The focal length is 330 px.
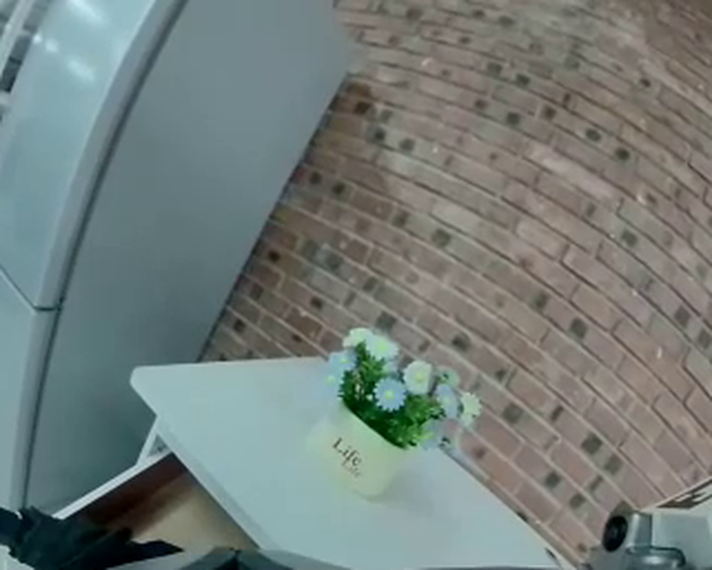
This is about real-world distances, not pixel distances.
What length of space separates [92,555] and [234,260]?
74.5 cm

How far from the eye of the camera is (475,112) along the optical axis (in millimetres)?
867

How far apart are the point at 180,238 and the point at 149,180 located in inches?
6.03

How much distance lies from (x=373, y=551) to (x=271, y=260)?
793 mm

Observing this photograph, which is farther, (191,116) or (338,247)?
(338,247)

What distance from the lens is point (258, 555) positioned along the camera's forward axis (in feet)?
0.26

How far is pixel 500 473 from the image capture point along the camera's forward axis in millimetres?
723

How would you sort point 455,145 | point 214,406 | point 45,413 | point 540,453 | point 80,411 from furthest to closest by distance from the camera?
point 455,145, point 540,453, point 80,411, point 45,413, point 214,406

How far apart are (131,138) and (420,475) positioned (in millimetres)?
732

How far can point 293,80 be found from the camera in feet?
2.41

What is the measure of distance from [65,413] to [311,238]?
0.76 meters

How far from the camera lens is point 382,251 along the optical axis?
87.6 centimetres

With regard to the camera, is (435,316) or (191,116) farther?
(435,316)

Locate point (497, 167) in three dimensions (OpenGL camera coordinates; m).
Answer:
(0.336, 0.279, -0.837)

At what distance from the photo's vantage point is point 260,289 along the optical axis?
0.95 m

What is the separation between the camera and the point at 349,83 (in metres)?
0.97

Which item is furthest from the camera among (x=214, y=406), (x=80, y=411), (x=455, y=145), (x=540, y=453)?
(x=455, y=145)

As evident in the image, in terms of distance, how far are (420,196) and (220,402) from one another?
27.27 inches

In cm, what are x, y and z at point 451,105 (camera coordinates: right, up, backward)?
(25.5, 45.2, -88.6)

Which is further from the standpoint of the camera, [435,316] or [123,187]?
[435,316]

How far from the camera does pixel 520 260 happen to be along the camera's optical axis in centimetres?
79.6

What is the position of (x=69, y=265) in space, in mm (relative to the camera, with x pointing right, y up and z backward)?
(-453, 64, -429)

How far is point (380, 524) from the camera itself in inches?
13.23
